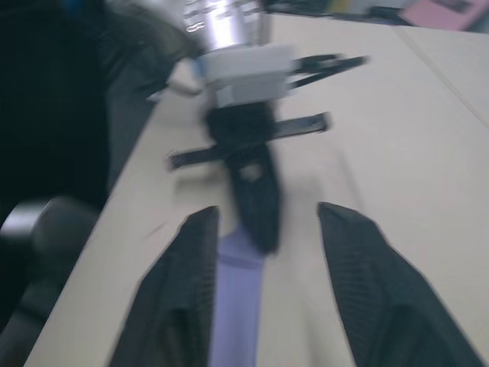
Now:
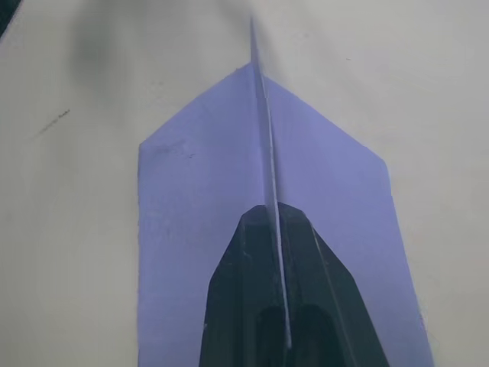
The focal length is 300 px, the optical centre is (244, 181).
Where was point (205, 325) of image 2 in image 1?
on the gripper
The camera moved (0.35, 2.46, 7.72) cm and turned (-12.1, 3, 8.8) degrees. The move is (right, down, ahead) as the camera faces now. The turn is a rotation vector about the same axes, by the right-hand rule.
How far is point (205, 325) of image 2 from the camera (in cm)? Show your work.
Same point in image 1: it moves with the camera, so can't triangulate
Estimated depth ≈ 6.1 cm
